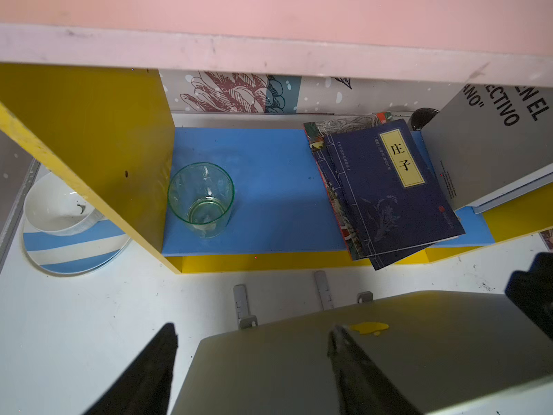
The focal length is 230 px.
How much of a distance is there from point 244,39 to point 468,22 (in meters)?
0.090

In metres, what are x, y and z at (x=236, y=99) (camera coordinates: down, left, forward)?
(-0.269, 0.108, 0.603)

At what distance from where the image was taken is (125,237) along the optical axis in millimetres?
414

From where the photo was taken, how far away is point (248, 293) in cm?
43.2

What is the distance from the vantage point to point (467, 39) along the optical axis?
0.302 ft

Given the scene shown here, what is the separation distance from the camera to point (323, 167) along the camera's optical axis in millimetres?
372

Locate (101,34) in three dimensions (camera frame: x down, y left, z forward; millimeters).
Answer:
(-50, 54, 66)

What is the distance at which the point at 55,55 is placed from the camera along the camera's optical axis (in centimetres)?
6.9

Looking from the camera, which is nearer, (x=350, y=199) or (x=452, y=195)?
(x=350, y=199)

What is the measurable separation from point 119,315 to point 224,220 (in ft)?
0.938

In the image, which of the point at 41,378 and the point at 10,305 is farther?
the point at 10,305

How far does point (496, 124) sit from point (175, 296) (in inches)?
21.15

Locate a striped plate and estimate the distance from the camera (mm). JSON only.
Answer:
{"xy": [81, 246], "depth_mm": 398}

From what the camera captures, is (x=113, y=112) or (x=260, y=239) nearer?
(x=113, y=112)

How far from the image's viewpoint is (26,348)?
13.38 inches

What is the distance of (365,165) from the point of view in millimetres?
368

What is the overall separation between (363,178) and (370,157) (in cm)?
3.8

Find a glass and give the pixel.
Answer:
[199,199]

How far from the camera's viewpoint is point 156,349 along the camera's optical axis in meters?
0.076
